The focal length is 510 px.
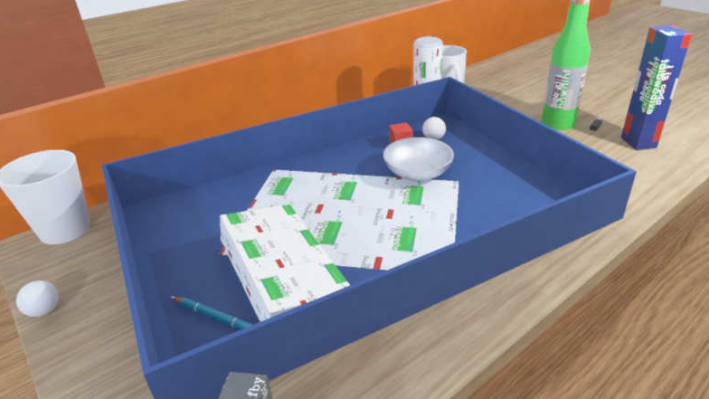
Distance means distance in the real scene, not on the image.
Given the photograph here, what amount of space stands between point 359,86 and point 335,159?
1.121 feet

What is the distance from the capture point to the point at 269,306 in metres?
0.508

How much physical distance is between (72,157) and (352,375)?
0.478 metres

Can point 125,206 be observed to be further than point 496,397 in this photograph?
No

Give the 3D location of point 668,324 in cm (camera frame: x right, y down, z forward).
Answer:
(82.1, 32.6, 130.4)

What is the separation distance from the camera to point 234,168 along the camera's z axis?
2.682 ft

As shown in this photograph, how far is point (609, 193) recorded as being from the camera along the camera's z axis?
0.630 meters

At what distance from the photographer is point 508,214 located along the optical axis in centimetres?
69.3

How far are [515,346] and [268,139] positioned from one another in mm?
491

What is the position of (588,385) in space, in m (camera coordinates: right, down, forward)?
(0.545, 0.434, 1.174)

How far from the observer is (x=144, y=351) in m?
0.446

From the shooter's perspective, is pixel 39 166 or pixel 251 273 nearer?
pixel 251 273

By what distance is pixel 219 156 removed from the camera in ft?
2.609

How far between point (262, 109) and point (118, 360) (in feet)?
1.905

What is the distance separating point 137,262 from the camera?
0.656 metres

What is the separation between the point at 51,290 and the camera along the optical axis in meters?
0.585

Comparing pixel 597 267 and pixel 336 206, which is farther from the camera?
pixel 336 206
